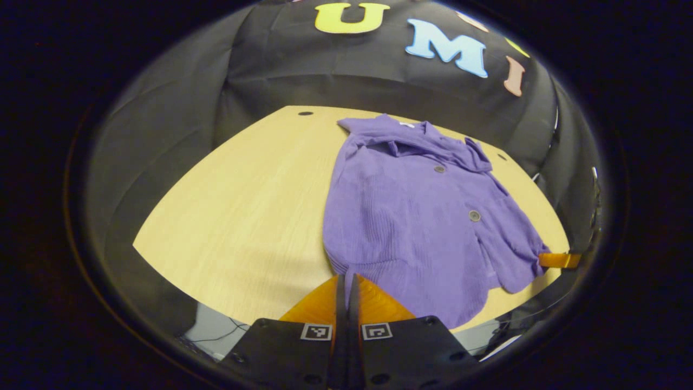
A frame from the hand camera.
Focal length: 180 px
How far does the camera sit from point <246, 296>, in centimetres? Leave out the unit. 14.4
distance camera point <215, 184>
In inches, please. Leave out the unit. 10.6
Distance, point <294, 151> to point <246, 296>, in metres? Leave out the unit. 0.342
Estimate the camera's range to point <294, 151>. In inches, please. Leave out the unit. 14.8
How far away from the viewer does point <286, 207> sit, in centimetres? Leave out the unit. 24.9
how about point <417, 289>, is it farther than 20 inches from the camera nope
